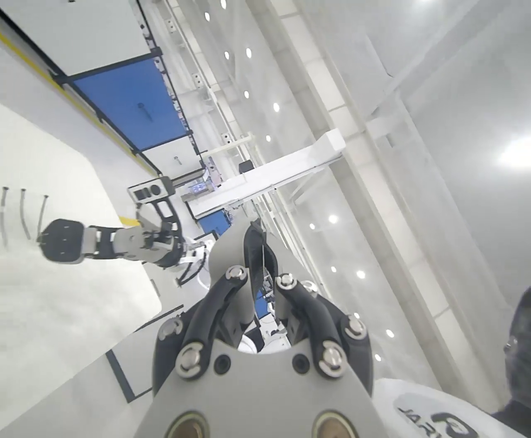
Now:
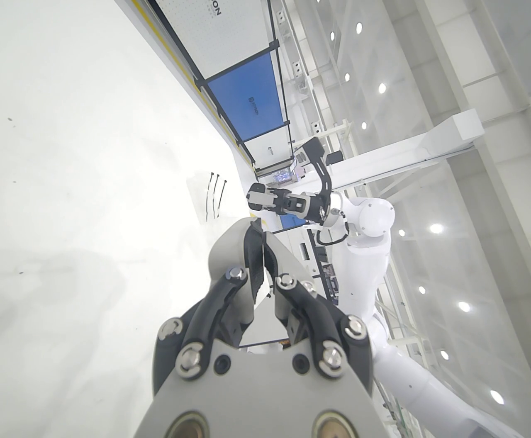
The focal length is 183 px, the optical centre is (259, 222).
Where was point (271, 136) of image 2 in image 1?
[174, 145]
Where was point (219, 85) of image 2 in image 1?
[90, 85]
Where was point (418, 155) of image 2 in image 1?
[309, 163]
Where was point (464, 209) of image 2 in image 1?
[344, 200]
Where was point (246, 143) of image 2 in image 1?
[145, 153]
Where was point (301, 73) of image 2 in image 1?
[202, 85]
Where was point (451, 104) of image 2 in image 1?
[324, 124]
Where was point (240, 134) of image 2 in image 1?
[134, 142]
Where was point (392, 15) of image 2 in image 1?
[272, 48]
